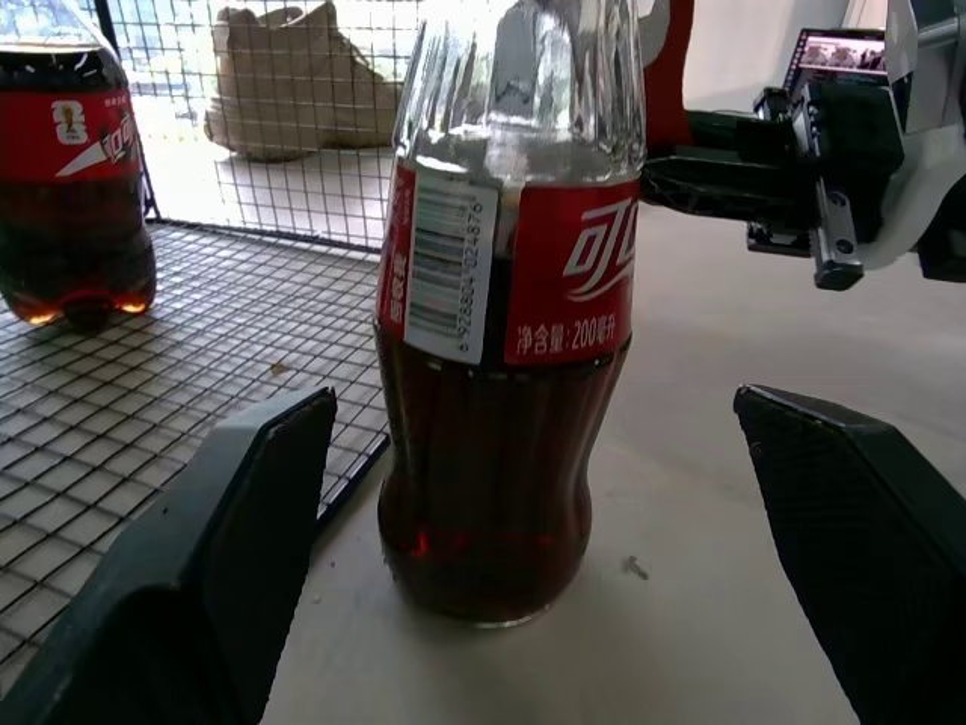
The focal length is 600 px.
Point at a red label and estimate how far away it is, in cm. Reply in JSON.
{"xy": [571, 290], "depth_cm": 11.1}
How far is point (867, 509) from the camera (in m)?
0.067
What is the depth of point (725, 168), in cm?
20.5
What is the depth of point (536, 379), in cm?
11.6
